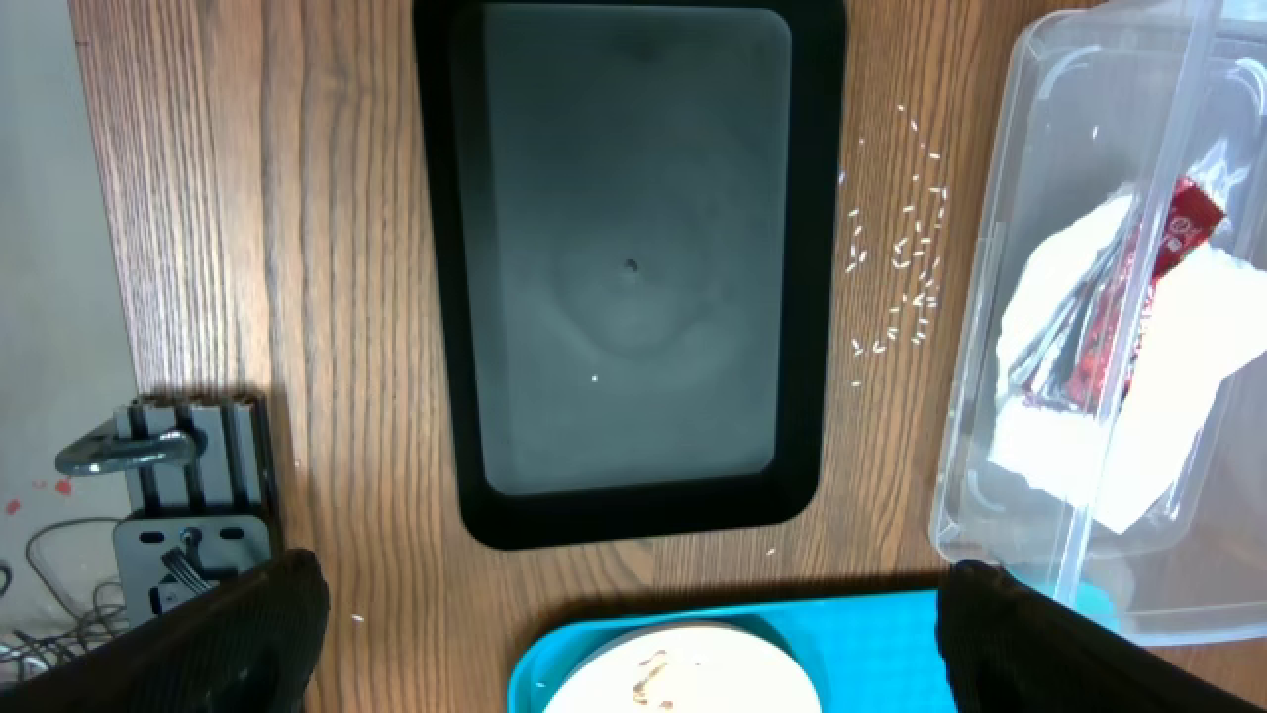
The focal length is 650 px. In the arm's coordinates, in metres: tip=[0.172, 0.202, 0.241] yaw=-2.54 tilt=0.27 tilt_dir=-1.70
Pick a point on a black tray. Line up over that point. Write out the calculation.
Black tray: pixel (630, 119)
Spot straight below the gripper: (548, 302)
Offset right in the picture: about 0.042 m
Offset up in the picture: about 0.090 m
Picture right, in the arm's axes = (cos(yaw), sin(yaw)) = (cos(-2.54), sin(-2.54)) = (-0.824, -0.566)
Picture up, in the arm's axes = (-sin(yaw), cos(yaw)) = (0.566, -0.824)
Move = offset right * picture right + offset up * picture up = 0.042 * (-0.824, -0.566) + 0.090 * (0.566, -0.824) = (0.016, -0.098) m
Target = tip + move = (0.172, 0.202) + (0.016, -0.098) = (0.188, 0.104) m
Length of the move = sqrt(0.016^2 + (-0.098)^2) = 0.099 m
Lined up to begin with (within 0.02 m)? 0.099 >= 0.02, so no
